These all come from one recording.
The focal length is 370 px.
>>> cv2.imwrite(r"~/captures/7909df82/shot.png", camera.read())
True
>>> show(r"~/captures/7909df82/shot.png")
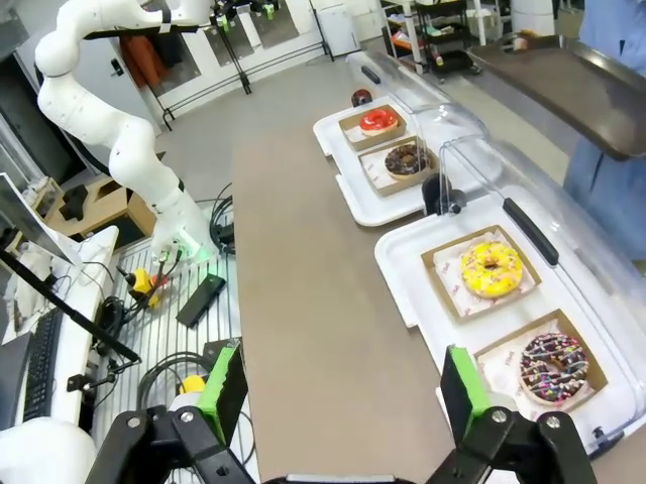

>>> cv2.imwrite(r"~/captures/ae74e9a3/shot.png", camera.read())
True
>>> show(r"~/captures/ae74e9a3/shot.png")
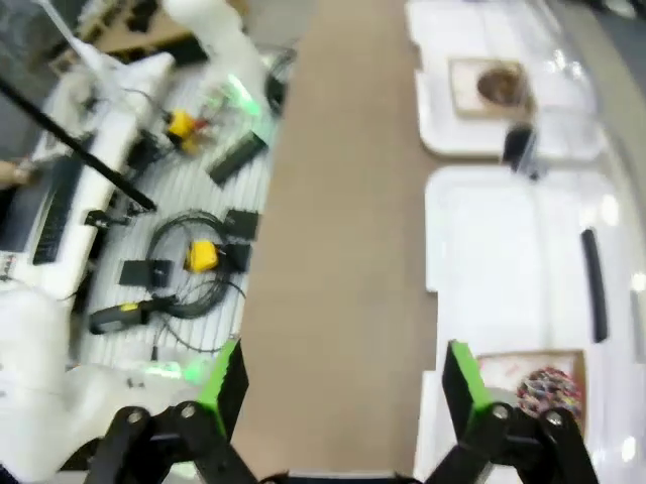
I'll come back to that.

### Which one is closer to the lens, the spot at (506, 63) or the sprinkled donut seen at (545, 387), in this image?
the sprinkled donut seen at (545, 387)

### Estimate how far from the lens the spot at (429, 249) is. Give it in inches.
18.6 in

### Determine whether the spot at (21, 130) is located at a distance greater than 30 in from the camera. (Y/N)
Y

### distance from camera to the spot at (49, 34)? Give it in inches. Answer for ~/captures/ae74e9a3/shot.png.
60.2 in

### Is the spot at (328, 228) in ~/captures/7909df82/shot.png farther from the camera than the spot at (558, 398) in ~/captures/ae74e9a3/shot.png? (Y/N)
Y

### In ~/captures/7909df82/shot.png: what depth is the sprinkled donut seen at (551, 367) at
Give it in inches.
15.0 in

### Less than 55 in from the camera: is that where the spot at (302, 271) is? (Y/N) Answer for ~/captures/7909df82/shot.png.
Y

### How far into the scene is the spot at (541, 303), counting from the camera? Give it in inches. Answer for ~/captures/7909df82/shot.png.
18.4 in

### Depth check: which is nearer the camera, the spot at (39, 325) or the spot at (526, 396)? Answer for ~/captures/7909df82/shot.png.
the spot at (526, 396)

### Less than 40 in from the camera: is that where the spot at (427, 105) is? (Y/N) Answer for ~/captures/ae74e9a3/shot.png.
Y

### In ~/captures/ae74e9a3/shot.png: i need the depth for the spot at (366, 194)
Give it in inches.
21.5 in

